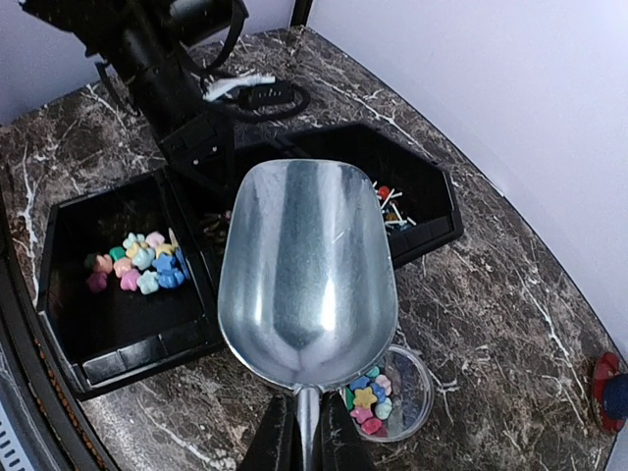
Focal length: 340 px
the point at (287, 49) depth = 62.9 centimetres
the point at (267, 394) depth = 31.2 centimetres
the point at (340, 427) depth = 7.2 centimetres
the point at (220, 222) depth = 33.9 centimetres
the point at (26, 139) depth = 38.5 centimetres
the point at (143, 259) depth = 29.2 centimetres
